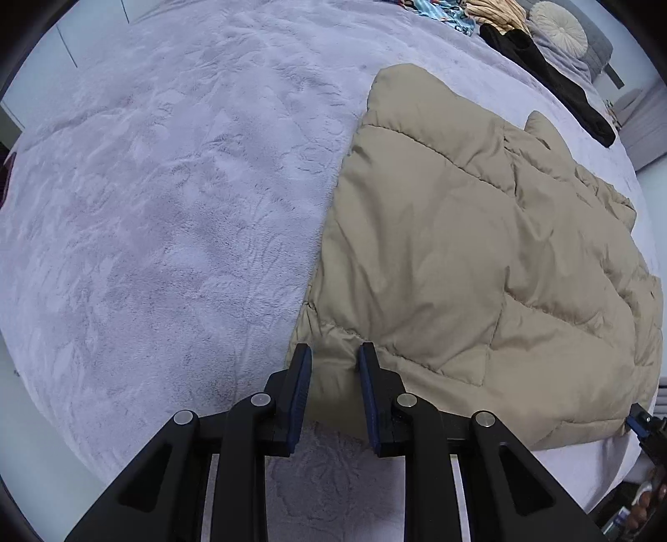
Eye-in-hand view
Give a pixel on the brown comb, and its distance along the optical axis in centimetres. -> not in view
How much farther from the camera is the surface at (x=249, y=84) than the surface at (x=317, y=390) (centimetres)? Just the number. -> 7.1
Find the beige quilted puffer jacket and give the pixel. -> (x=479, y=249)
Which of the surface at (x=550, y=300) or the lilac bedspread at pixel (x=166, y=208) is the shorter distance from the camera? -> surface at (x=550, y=300)
